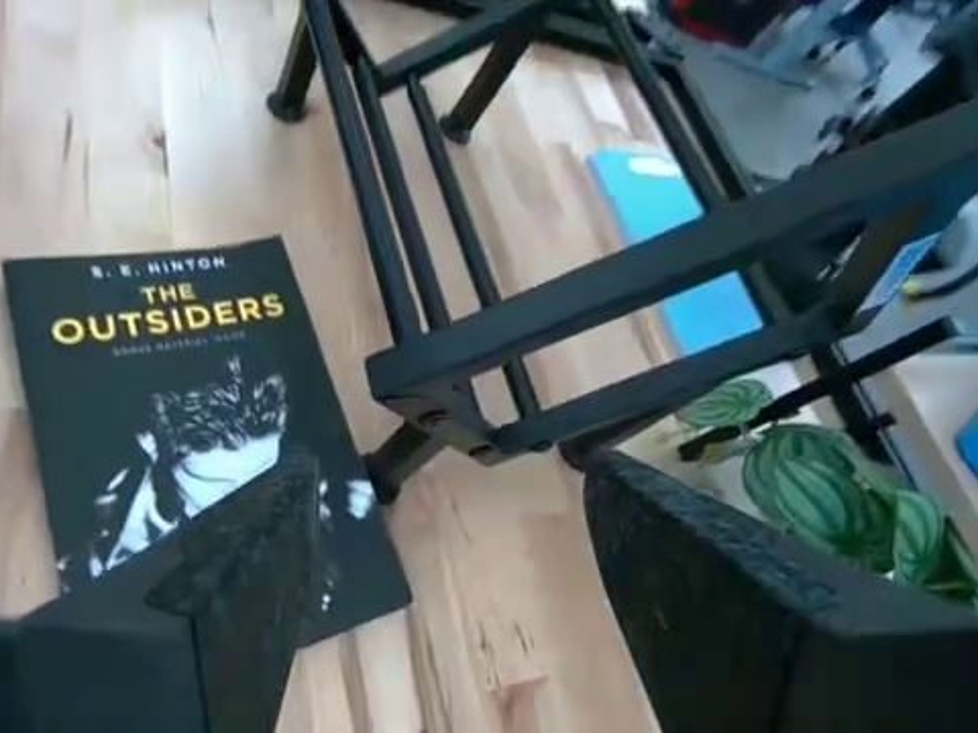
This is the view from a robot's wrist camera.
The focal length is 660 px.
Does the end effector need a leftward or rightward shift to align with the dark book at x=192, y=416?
Left
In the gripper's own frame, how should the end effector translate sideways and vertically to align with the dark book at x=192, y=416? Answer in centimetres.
Left by 10.9 cm and down by 7.7 cm
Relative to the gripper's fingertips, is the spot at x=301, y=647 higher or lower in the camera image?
Lower
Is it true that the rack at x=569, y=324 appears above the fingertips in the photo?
Yes
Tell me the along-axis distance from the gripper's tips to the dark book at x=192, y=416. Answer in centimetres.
18.6 cm
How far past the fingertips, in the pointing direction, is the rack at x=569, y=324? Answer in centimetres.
10.8 cm
